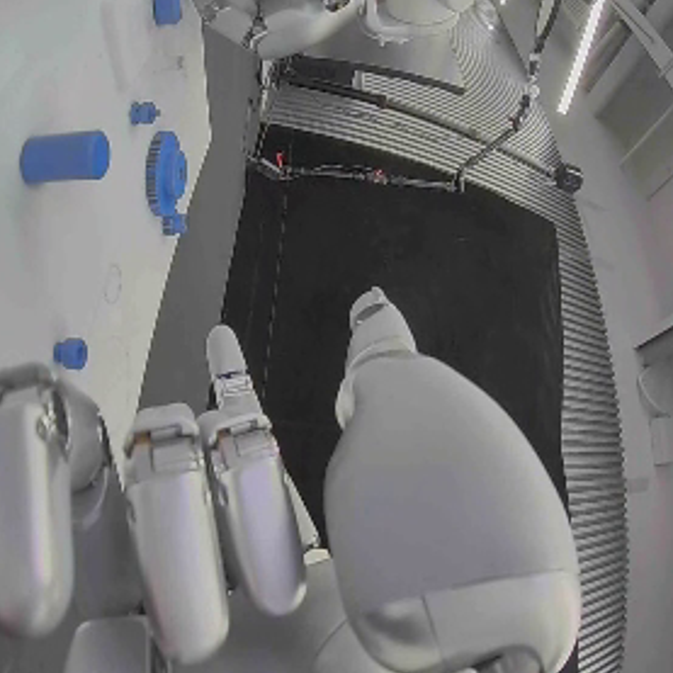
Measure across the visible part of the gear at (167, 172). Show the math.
Physical span ~ 7.5 cm
Edges: (167, 132), (167, 234)
Apparent span = 234 - 132 = 102 px
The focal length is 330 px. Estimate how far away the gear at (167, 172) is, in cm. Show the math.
Distance = focal length * physical span / apparent span = 330 * 7.5 / 102 = 24.3 cm
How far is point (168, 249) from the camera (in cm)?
29.9
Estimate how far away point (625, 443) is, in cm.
128.3
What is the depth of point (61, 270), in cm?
13.5
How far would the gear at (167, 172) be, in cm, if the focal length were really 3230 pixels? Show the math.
Distance = focal length * physical span / apparent span = 3230 * 7.5 / 102 = 237.5 cm
